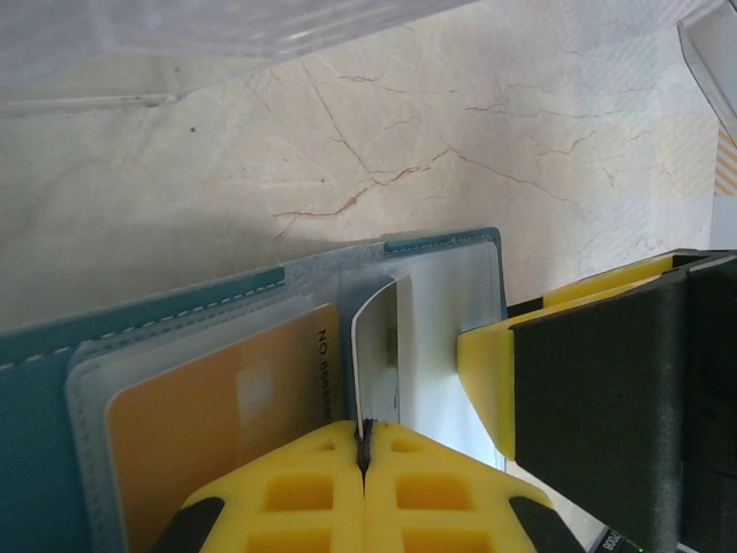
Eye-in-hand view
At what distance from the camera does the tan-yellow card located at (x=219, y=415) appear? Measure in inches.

roughly 3.4 inches

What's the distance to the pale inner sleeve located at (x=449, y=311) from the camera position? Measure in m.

roughly 0.145 metres

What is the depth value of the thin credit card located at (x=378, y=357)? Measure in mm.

roughly 112 millimetres

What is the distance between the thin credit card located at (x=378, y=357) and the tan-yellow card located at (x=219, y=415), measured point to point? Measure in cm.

roughly 4.1 centimetres

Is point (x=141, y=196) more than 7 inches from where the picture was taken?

no

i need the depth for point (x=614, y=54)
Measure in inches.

roughly 8.9 inches

